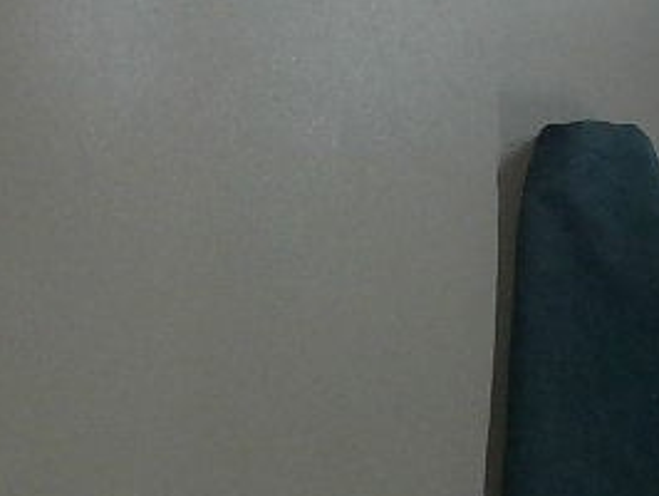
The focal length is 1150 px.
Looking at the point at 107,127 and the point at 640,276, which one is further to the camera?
the point at 640,276

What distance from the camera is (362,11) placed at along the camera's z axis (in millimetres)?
375

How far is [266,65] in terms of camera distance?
35.4cm

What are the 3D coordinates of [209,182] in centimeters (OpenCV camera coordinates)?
(-3.4, -1.9, 33.7)

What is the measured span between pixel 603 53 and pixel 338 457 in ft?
0.614

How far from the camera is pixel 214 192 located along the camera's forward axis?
33.6 centimetres

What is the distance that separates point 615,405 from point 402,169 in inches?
4.10

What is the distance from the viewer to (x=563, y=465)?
359mm

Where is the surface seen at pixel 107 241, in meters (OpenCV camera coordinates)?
(-0.058, -0.002, 0.319)

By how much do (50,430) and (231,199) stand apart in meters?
0.081

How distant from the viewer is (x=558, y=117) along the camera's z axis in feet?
1.323

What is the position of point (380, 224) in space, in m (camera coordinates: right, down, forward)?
(0.016, -0.007, 0.359)

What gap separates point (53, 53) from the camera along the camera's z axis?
1.067 feet

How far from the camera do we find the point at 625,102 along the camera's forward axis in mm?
420

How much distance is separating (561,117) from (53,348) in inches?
7.63

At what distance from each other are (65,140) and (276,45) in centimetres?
7.3

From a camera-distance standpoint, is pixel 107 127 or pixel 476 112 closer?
pixel 107 127

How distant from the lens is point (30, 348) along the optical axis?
0.998 feet

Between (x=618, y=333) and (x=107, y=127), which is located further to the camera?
(x=618, y=333)

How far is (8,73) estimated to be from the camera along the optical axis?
0.319m
